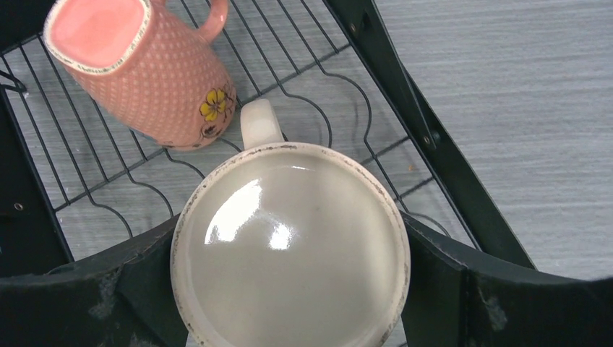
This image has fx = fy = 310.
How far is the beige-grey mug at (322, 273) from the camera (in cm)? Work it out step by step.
True size ≈ 7.3 cm
Opposite edges: (191, 197), (398, 318)
Size in the image = sqrt((398 - 191)^2 + (318 - 197)^2) = 240 px
Depth = focal length * true size / size in the image = 310 * 7.3 / 240 = 9.4 cm
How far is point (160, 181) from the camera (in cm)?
26.7
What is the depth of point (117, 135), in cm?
27.0
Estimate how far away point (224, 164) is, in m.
0.096
